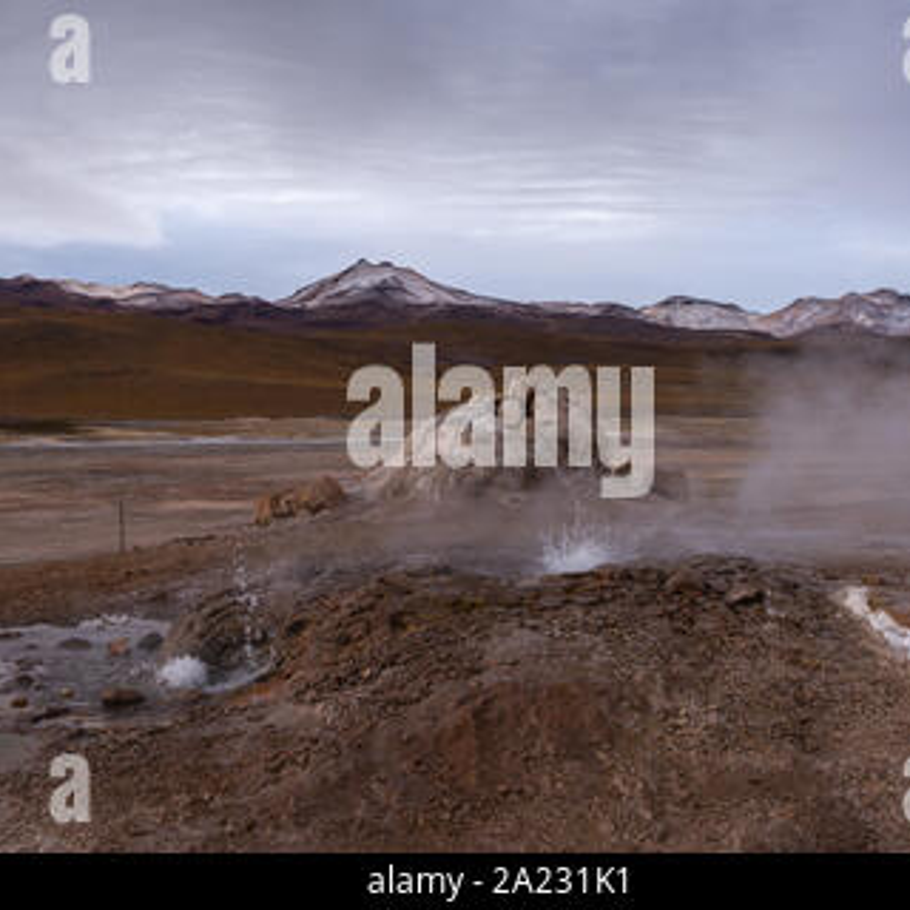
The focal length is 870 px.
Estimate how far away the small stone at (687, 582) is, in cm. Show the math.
Endpoints: (664, 585), (704, 582)
Actual size ≈ 25.8 cm
Size in the image = sqrt((704 - 664)^2 + (585 - 582)^2) = 40 px
Depth = focal length * actual size / size in the image = 870 * 25.8 / 40 = 561.1 cm
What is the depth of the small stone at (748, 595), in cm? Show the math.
Endpoints: (724, 598), (766, 594)
Actual size ≈ 26.6 cm
Size in the image = sqrt((766 - 724)^2 + (598 - 594)^2) = 42 px
Depth = focal length * actual size / size in the image = 870 * 26.6 / 42 = 551.0 cm
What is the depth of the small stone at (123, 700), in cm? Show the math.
Endpoints: (100, 702), (144, 695)
Actual size ≈ 24.6 cm
Size in the image = sqrt((144 - 100)^2 + (702 - 695)^2) = 45 px
Depth = focal length * actual size / size in the image = 870 * 24.6 / 45 = 475.6 cm
